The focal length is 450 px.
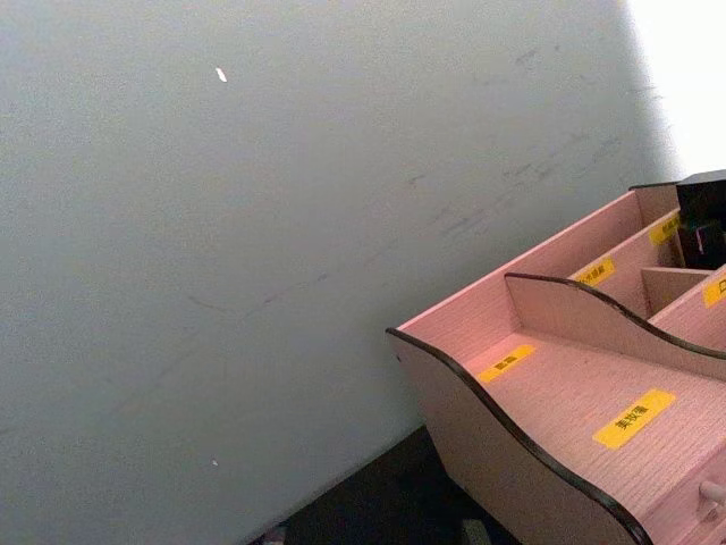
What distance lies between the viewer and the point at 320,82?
1.149 feet

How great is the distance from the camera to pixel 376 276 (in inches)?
15.82

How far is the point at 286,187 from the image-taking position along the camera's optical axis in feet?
1.178

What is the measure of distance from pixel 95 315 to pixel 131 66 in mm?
181

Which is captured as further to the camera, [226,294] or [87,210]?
[226,294]

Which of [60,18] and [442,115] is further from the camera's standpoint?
[442,115]

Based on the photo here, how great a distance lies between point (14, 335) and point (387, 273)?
0.949ft

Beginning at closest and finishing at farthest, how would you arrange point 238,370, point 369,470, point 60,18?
point 60,18 → point 238,370 → point 369,470

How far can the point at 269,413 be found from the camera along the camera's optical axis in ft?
1.302

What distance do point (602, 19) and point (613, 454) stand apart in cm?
39.1

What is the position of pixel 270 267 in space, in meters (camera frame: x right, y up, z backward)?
(-0.078, -0.001, -0.369)

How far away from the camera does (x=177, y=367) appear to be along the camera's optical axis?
361mm

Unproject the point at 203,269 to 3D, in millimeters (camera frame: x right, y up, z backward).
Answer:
(-127, -3, -352)

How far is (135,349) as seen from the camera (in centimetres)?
34.8

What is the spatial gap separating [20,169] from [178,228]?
10.6cm

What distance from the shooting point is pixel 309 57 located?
0.343 meters

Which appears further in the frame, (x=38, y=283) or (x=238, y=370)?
(x=238, y=370)

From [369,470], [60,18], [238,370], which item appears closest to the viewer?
[60,18]

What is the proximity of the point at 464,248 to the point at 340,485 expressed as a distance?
0.255 meters

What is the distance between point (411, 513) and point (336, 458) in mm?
90

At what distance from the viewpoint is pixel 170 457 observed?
1.233 feet

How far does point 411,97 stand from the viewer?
1.236ft

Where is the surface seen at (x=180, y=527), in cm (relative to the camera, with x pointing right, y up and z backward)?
(-16.3, -23.2, -39.3)
